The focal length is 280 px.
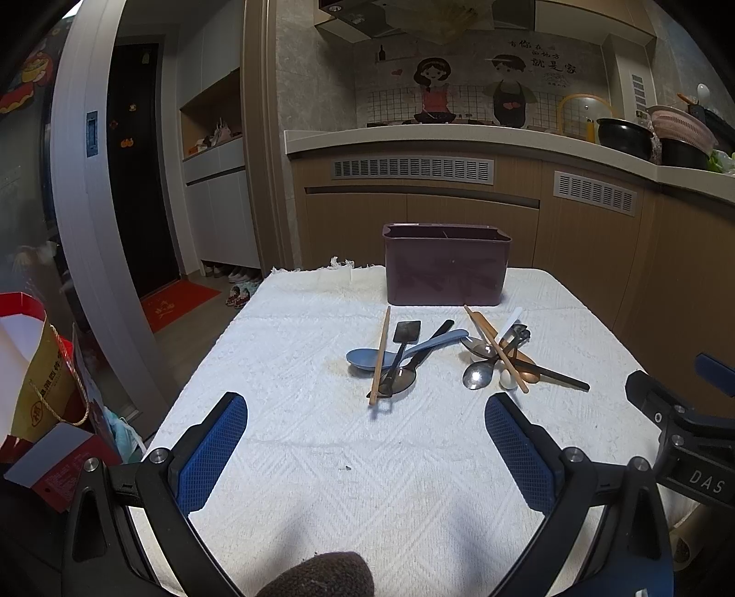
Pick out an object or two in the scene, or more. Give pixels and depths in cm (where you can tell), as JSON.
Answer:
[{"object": "red paper bag", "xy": [32, 367]}, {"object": "small black spatula", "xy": [404, 337], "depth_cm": 35.0}, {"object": "white cloth", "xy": [377, 459], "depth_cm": 20.7}, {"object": "wooden chopstick", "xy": [381, 356], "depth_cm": 29.8}, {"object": "dark purple utensil box", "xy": [447, 266], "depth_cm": 38.6}, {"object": "dark doorway", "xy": [133, 174]}]

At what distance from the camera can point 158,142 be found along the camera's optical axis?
1.450 m

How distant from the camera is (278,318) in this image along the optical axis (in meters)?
0.407

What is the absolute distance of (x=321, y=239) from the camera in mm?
1167

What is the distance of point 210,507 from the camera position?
0.159m

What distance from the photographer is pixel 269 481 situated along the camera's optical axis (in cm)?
18.7

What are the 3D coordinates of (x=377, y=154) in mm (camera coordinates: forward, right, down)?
(875, 39, -547)

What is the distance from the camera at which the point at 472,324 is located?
0.369 m

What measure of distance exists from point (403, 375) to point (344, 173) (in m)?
0.907

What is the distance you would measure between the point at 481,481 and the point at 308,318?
309 millimetres

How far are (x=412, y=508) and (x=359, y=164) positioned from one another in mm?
1016

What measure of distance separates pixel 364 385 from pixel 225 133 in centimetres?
215.4

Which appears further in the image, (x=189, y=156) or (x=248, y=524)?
(x=189, y=156)

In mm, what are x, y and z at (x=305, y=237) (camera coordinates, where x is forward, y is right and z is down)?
(1201, -269, -333)

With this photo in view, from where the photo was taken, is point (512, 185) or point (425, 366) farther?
point (512, 185)

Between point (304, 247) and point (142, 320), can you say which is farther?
point (304, 247)

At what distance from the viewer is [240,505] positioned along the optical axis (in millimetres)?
165

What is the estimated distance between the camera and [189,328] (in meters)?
1.378
